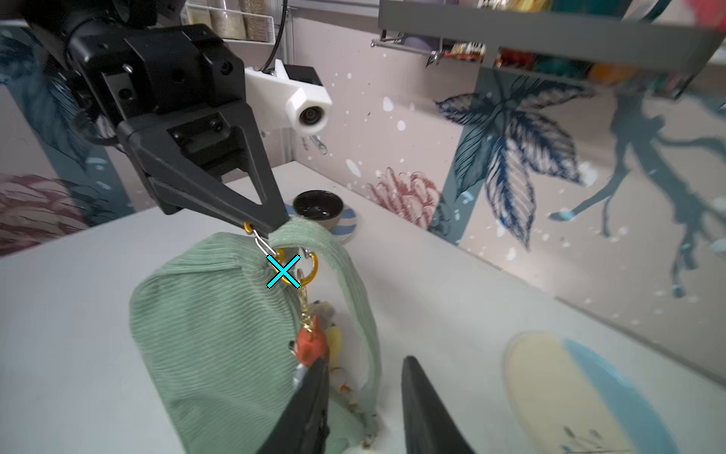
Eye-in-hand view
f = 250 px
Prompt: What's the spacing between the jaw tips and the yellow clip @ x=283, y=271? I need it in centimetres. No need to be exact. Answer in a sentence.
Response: It measures 7 centimeters.

